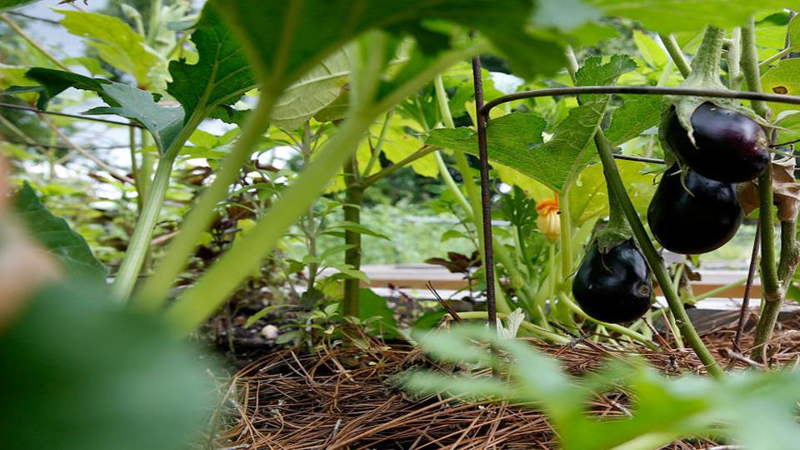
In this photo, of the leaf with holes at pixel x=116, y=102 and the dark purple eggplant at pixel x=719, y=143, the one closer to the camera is the dark purple eggplant.
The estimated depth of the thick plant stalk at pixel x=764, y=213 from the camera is 623 mm.
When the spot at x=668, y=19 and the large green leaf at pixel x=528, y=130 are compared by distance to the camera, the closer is the spot at x=668, y=19.
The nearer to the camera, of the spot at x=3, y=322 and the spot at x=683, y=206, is the spot at x=3, y=322.
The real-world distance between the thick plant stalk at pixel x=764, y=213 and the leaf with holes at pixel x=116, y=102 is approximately 523 mm.
